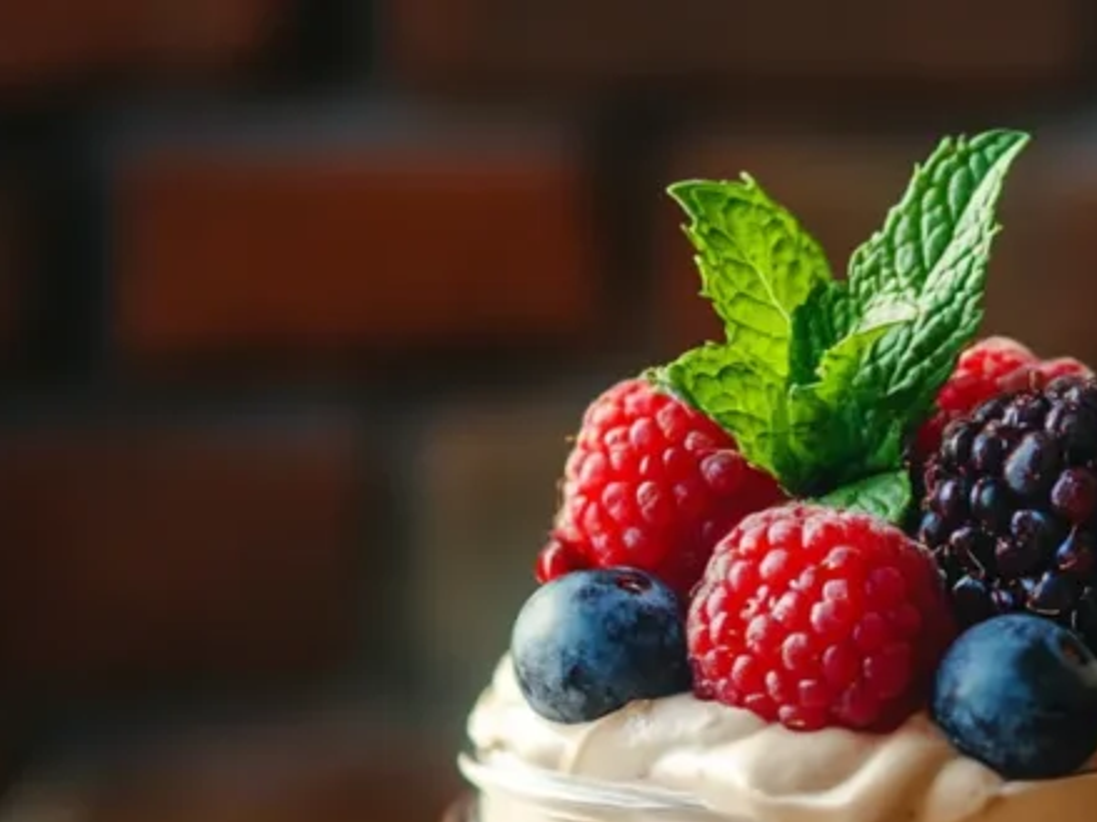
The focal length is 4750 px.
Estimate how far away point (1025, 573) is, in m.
0.40
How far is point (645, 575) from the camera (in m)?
0.40
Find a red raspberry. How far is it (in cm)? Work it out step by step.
Position in the image: (818, 620)
Endpoints: (688, 610), (950, 630)
Span in pixels = √((950 − 688)² + (630 − 610)²) = 263 px
Actual span ≈ 2.2 cm
Depth = focal length × actual span / span in pixels = 4750 × 2.2 / 263 = 39.7 cm
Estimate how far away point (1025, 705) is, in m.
0.39
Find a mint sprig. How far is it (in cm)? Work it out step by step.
Position in the image: (830, 331)
Endpoints: (743, 453), (995, 131)
Span in pixels = √((995 − 743)² + (453 − 131)²) = 409 px
Actual span ≈ 3.6 cm
Depth = focal length × actual span / span in pixels = 4750 × 3.6 / 409 = 41.8 cm
